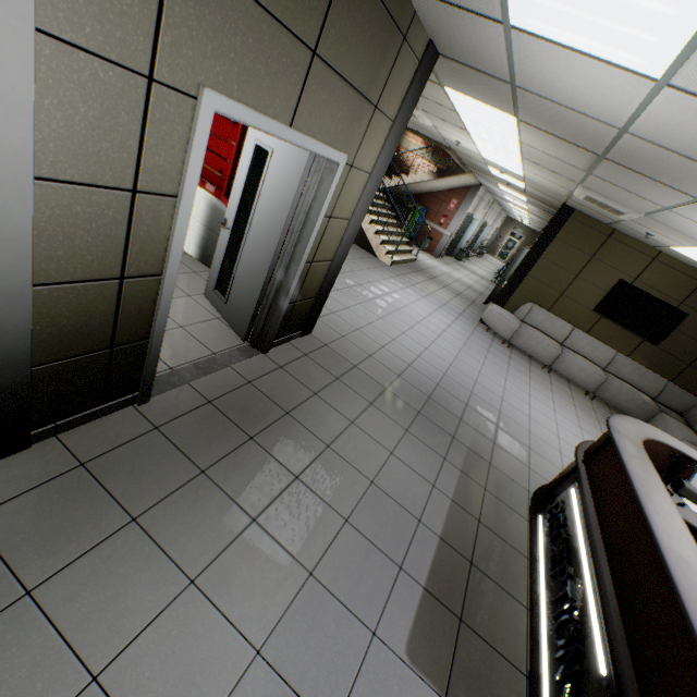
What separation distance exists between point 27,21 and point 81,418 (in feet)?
6.81

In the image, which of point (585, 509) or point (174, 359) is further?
point (174, 359)

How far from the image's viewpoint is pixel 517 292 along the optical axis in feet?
29.2

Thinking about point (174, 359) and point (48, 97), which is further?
point (174, 359)

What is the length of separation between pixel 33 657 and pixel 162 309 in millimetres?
1765

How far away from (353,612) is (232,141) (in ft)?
16.3

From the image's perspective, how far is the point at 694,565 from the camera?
196cm

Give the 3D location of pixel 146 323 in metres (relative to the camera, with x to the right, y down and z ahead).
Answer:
(-1.35, -0.16, 2.33)

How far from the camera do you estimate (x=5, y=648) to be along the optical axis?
4.76 feet

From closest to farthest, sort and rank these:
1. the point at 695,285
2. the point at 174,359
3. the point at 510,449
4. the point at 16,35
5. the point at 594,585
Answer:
the point at 16,35, the point at 594,585, the point at 174,359, the point at 510,449, the point at 695,285

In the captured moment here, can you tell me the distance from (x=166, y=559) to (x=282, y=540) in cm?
70

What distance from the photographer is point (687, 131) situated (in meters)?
2.37

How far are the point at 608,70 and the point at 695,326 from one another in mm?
8060

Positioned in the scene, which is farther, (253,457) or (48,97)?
(253,457)

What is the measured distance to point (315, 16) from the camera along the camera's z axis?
202cm

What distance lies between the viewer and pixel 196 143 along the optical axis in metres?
1.82

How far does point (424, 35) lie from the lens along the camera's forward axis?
2.99 meters

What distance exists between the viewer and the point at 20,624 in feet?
4.99

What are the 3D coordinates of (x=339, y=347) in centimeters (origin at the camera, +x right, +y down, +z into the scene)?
(-13, -1, 482)

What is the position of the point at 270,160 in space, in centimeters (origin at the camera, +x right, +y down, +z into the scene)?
(-74, -180, 333)

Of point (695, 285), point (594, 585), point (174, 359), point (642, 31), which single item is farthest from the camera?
point (695, 285)

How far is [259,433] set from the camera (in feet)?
9.75

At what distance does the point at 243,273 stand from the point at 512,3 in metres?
2.99
